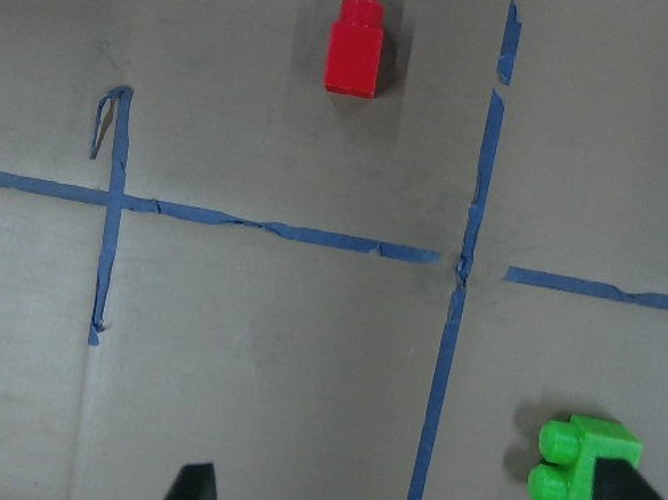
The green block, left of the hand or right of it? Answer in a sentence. With respect to the fingers, the green block is located on the right.
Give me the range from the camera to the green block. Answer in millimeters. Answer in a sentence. The distance between the camera and the green block comes out to 404 mm.
